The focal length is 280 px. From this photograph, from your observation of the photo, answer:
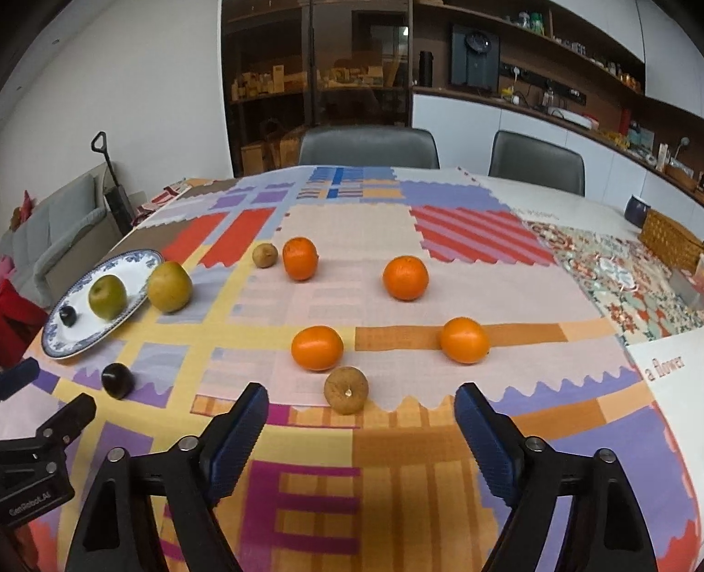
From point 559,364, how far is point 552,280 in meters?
0.133

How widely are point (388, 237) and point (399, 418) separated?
23.3 cm

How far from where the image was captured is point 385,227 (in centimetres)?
36.6

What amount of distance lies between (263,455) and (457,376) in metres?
0.138

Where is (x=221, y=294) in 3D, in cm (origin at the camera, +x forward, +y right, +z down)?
(26.2, -13.0, 0.6)

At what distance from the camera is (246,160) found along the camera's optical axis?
1248 millimetres

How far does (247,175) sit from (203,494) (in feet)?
4.820

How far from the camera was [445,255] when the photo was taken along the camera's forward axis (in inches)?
12.07

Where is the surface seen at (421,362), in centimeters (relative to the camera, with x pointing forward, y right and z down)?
(19.2, 4.9, 5.4)

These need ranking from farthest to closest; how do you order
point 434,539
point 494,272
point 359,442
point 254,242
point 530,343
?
point 254,242 → point 494,272 → point 530,343 → point 359,442 → point 434,539

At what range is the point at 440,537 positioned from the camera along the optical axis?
9.5 centimetres

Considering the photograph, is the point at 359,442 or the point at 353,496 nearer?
the point at 353,496

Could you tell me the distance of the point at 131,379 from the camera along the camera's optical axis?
0.168 m

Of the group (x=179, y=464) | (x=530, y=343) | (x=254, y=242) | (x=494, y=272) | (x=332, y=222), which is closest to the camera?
(x=179, y=464)

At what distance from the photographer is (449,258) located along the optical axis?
30.3cm

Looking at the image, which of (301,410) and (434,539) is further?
(301,410)

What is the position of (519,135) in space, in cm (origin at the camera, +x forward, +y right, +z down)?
(71.0, 53.7, -50.5)

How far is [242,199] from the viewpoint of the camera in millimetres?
498

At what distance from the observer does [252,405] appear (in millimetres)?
91

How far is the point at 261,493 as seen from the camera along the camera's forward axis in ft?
0.389

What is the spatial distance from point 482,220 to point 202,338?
40.3 centimetres

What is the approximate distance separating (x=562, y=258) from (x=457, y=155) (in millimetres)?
911

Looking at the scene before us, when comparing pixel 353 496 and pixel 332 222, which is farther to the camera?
pixel 332 222
